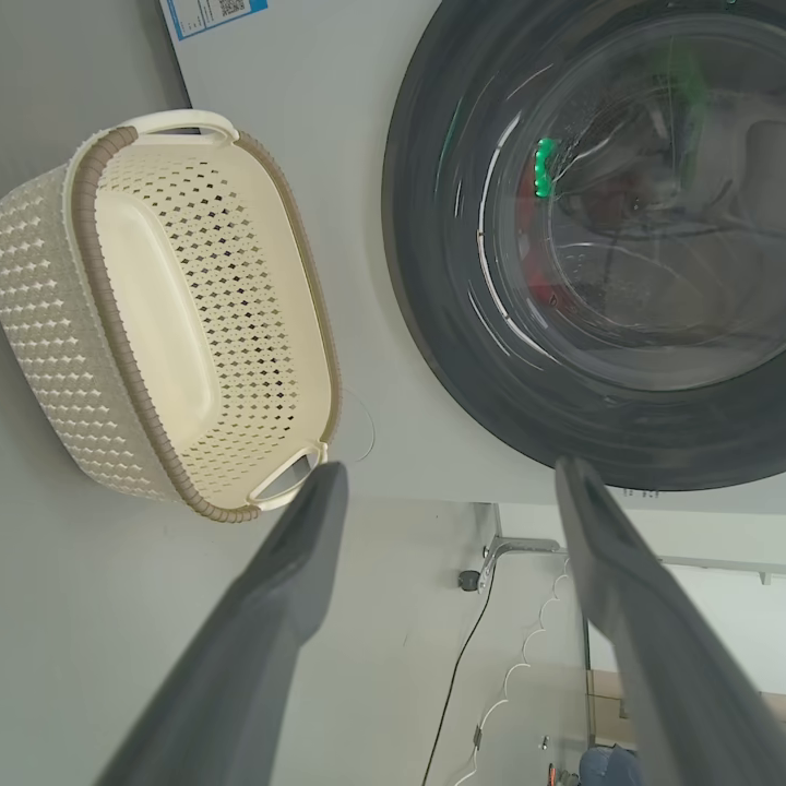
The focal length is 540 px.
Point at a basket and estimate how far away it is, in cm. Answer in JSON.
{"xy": [143, 247], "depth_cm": 48.2}
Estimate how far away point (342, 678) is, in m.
0.84
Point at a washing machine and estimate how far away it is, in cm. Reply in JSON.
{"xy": [721, 233], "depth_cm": 45.1}
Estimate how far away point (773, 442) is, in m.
0.45
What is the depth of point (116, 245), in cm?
46.3
